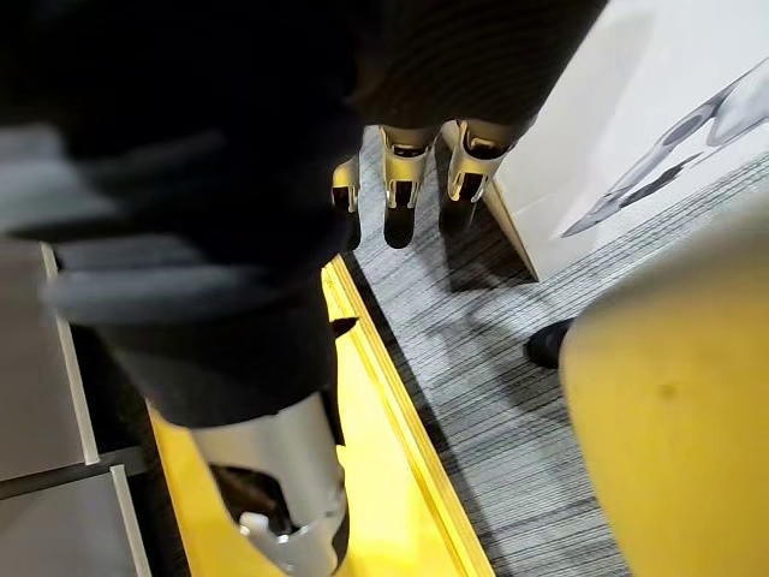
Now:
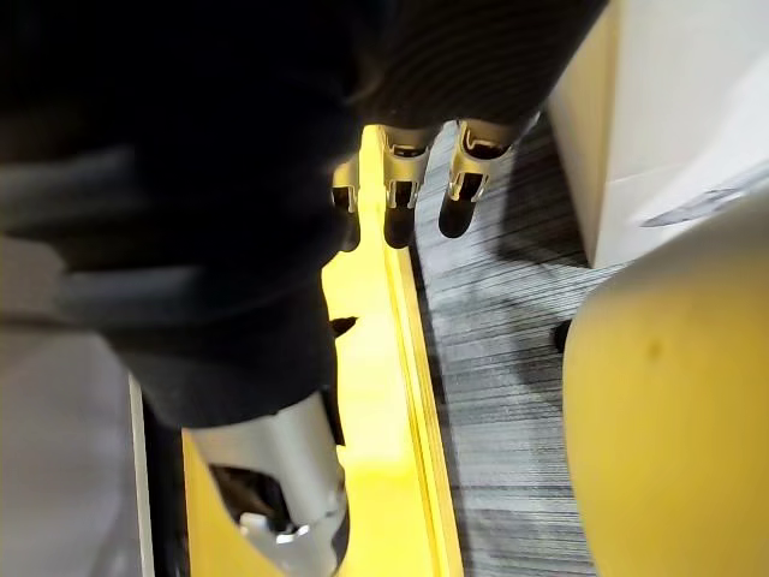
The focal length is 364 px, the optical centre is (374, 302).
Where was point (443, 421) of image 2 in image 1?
[454, 467]
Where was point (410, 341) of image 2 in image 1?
[393, 398]
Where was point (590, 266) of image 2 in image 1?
[536, 279]
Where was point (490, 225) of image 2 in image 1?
[438, 267]
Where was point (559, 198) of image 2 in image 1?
[489, 228]
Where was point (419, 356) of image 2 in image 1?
[407, 409]
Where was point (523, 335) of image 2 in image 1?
[500, 360]
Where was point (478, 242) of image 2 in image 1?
[432, 285]
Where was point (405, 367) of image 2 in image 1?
[396, 425]
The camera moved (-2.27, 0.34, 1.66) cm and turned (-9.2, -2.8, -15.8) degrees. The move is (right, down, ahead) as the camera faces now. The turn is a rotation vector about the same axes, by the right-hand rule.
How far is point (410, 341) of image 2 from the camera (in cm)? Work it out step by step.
In image 1: (393, 398)
Lens distortion: small
Corrected for the turn = (393, 398) rotated by (9.2, 2.8, 15.8) degrees = (392, 342)
Parallax in x = 392 - 410 = -18 px
Pixels from centre = 392 - 374 = 18 px
Depth = (focal length × move right - pixels from centre × move ahead) / parallax = (364 × (-2.27) - 18 × 1.66) / (-18) = (-826.28 - 29.88) / (-18) = -856.16 / (-18) = 47.6 cm
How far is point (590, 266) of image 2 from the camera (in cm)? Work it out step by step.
In image 1: (536, 279)
Lens distortion: small
Corrected for the turn = (536, 279) rotated by (9.2, 2.8, 15.8) degrees = (568, 268)
Parallax in x = 568 - 590 = -22 px
Pixels from centre = 568 - 374 = 194 px
Depth = (focal length × move right - pixels from centre × move ahead) / parallax = (364 × (-2.27) - 194 × 1.66) / (-22) = (-826.28 - 322.04) / (-22) = -1148.32 / (-22) = 52.2 cm
